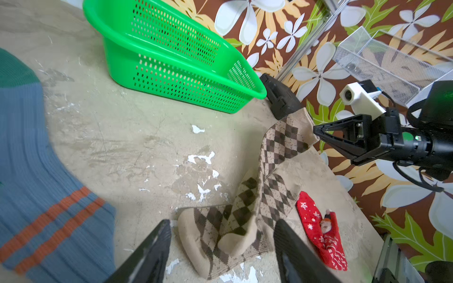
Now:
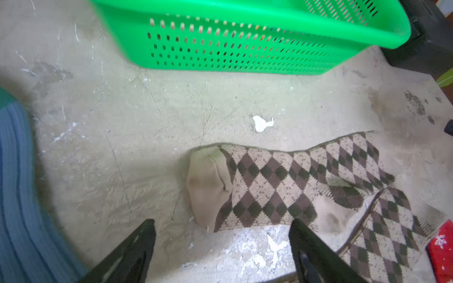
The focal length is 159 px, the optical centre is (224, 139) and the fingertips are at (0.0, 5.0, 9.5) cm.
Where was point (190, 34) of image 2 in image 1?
[158, 71]
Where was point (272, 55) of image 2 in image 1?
[204, 93]
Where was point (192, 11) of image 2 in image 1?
[162, 59]
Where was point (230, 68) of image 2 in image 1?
[179, 97]
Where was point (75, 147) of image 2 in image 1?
[71, 115]
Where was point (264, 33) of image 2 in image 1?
[199, 80]
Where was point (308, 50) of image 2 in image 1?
[223, 94]
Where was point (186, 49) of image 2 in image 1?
[154, 79]
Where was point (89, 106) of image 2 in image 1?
[83, 97]
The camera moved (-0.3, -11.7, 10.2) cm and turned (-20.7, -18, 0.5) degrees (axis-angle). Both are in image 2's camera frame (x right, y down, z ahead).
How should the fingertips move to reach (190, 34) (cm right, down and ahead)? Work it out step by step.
In image 1: (158, 71)
Lens distortion: small, but non-square pixels can throw off triangulation
Depth: about 13.6 cm
Right of the camera: about -3.0 cm
Down from the camera: about -8.4 cm
Offset = (right, down, depth) - fingertips = (-3.0, -8.4, 13.6) - (0.0, 5.0, 9.5) = (-3.0, -13.4, 4.1) cm
Between the fingers? no
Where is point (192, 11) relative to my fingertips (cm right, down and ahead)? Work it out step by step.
In image 1: (162, 59)
Lens distortion: small, but non-square pixels can throw off triangulation
Depth: about 10.1 cm
Right of the camera: about -2.0 cm
Down from the camera: about -7.6 cm
Offset = (right, down, depth) - fingertips = (-2.0, -7.6, 10.1) - (0.0, 5.0, 9.5) = (-2.0, -12.6, 0.6) cm
Between the fingers? no
